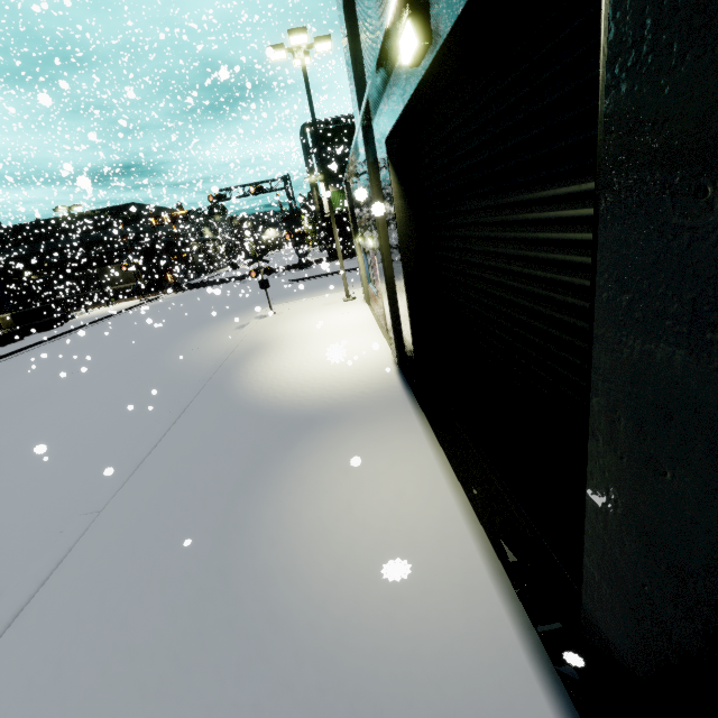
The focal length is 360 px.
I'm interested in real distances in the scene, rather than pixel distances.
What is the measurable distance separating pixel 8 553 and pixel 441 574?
6092mm

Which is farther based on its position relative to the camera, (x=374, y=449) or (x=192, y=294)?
(x=192, y=294)

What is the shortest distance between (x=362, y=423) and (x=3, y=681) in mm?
4749

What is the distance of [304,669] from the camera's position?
2836 millimetres

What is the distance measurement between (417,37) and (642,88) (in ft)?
8.30

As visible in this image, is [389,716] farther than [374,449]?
No

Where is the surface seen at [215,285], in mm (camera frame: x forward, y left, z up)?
(40188, 16012, 8226)

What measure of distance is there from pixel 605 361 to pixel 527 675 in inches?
94.8

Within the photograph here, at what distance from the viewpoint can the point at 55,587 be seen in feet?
13.3

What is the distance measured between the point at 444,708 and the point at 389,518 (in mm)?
1772

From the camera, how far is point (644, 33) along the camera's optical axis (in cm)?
118

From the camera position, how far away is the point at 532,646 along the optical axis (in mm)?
2709

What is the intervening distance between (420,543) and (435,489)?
0.82 meters

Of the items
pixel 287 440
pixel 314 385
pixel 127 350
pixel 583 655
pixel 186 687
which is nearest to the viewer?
pixel 583 655

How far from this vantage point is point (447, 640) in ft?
9.35

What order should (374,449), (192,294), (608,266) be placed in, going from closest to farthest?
(608,266) < (374,449) < (192,294)

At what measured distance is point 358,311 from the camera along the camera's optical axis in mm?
14523

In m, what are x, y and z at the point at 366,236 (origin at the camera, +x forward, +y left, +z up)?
(11.84, -0.24, 4.05)

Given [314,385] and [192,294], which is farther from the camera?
[192,294]

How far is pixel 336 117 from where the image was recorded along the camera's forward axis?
44000mm

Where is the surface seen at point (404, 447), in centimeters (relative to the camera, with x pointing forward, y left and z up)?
(535, -68, -131)

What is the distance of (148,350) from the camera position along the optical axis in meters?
16.0

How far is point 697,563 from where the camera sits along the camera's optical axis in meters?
1.38
